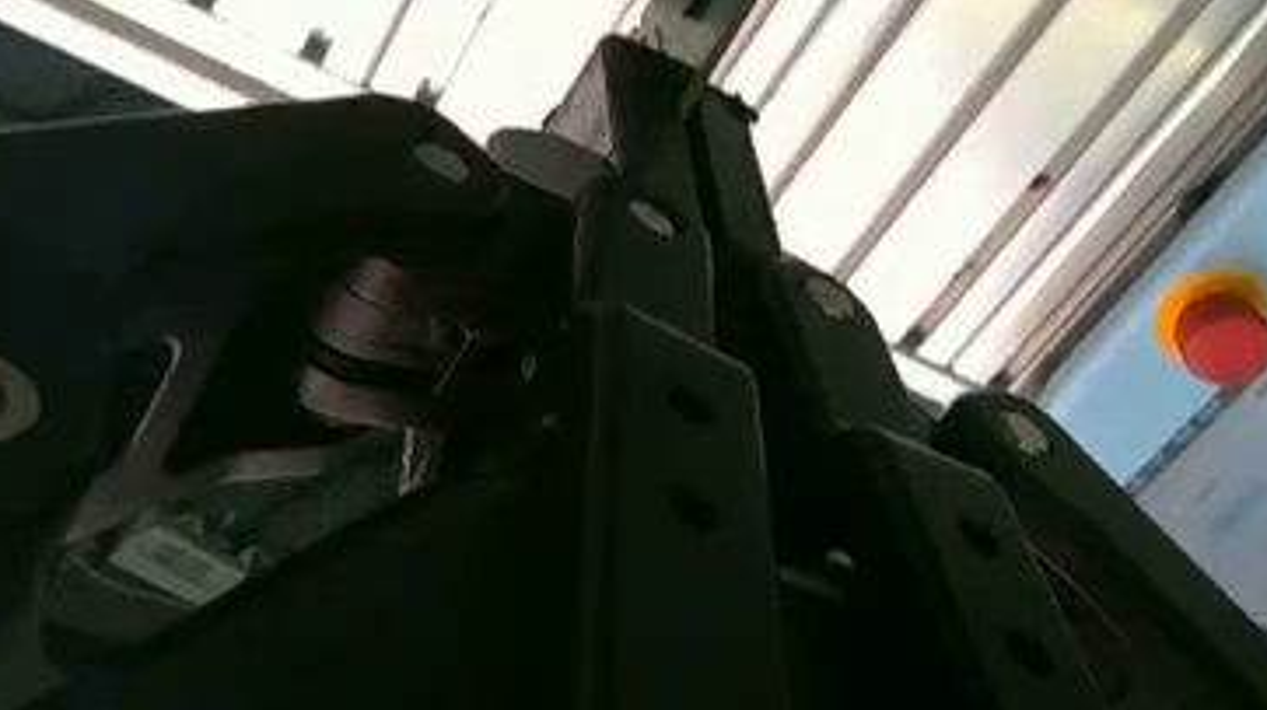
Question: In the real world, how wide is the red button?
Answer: 3.0 cm.

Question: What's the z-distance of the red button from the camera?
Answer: 43.9 cm.

